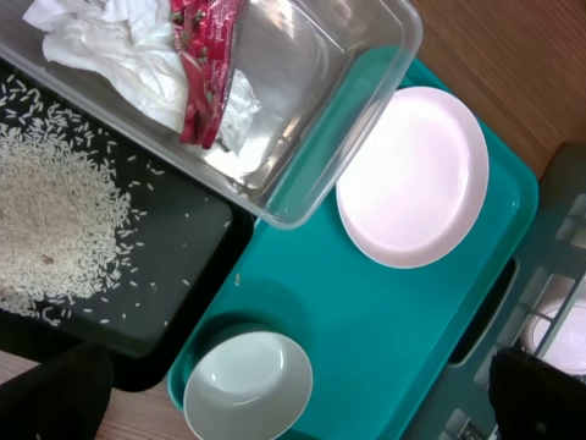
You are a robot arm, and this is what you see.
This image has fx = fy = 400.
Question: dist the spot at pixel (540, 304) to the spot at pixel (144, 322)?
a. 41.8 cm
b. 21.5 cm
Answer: a

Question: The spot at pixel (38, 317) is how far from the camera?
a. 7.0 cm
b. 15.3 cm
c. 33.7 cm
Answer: c

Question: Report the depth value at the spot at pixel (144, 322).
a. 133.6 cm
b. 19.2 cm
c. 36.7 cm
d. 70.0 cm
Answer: c

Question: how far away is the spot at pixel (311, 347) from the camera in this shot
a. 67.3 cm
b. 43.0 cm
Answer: b

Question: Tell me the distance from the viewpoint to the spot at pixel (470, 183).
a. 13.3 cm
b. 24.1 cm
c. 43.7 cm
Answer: c

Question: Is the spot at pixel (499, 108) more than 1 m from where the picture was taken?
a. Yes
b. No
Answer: b

